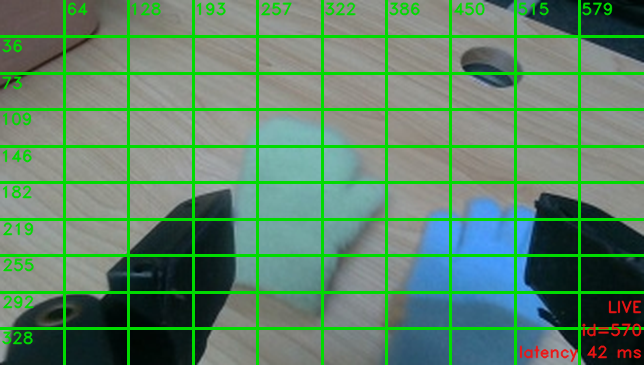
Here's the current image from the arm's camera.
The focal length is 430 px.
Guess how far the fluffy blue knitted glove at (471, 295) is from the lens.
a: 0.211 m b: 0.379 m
a
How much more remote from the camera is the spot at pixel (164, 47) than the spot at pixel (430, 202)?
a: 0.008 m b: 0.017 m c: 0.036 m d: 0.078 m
d
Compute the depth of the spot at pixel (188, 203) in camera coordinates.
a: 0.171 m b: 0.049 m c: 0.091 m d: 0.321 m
c
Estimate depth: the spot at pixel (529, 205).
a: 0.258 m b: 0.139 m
a
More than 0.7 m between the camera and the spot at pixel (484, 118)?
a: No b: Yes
a
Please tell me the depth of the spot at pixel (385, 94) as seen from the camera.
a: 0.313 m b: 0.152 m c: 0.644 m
a
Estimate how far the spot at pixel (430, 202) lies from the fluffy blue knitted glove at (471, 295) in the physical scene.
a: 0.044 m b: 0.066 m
b
